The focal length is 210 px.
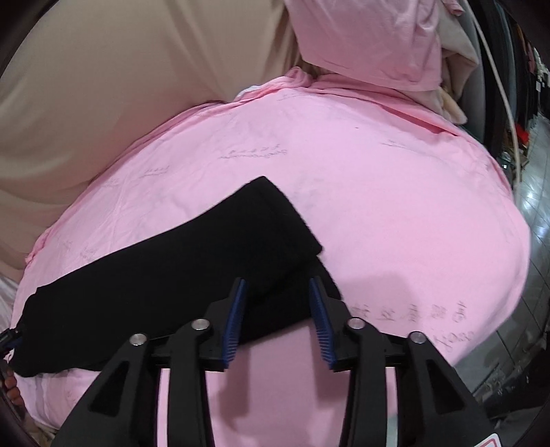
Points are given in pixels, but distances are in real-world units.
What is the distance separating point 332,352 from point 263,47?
0.608 metres

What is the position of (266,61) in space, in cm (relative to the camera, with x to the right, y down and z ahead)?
(-2.4, -43.9, 43.1)

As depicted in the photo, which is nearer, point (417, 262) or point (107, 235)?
point (417, 262)

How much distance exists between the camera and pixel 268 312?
5.08 inches

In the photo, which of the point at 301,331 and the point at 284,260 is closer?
the point at 301,331

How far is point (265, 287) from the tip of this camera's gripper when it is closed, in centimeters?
1.2

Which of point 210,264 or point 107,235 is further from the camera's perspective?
point 107,235

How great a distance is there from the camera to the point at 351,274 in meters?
0.137

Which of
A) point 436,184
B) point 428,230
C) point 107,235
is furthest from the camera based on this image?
point 107,235

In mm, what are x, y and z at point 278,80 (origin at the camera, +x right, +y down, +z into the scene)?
(8, -397, 471)

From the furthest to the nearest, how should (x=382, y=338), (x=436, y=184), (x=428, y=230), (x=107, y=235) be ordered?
(x=107, y=235) → (x=436, y=184) → (x=428, y=230) → (x=382, y=338)

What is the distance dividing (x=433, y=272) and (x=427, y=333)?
0.044 metres

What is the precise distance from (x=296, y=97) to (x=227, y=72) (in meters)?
0.205

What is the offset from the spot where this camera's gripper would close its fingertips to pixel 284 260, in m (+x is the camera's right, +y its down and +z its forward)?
(0.005, -0.014, 0.017)

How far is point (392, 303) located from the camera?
113 millimetres

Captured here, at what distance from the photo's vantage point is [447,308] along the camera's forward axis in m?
0.095

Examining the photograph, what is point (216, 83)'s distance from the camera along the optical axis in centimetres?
44.8

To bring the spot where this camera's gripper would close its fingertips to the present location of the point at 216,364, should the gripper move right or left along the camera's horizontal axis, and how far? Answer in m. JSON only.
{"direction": "left", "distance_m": 0.023}

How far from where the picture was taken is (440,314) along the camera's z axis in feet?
0.311

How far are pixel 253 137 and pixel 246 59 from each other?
291mm

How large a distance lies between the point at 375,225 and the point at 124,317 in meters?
0.237

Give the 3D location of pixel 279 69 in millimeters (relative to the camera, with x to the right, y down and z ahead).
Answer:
(11, -431, 459)

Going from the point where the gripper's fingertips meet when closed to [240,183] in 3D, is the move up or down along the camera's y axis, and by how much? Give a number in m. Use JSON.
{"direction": "up", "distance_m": 0.090}

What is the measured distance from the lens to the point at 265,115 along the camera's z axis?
1.265 ft

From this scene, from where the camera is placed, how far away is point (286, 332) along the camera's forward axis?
125mm

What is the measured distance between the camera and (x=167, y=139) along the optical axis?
0.482 m

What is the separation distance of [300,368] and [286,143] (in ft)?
0.898
